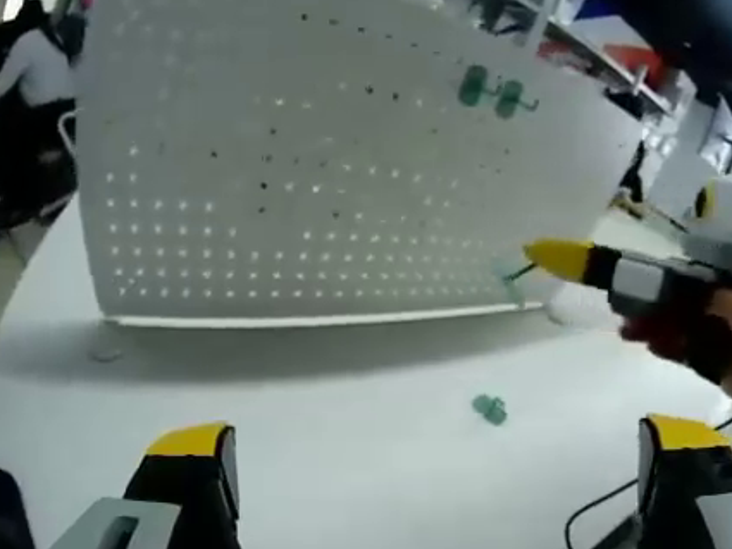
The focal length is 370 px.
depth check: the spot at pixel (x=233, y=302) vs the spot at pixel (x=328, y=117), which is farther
The spot at pixel (x=233, y=302).
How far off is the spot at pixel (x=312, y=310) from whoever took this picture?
44.5 centimeters.
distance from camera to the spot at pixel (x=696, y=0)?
146.8 centimeters.
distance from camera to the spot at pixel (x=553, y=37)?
240.2 centimeters.
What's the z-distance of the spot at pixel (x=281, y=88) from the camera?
27.7 centimeters.
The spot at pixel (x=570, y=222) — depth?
50.2 centimeters.
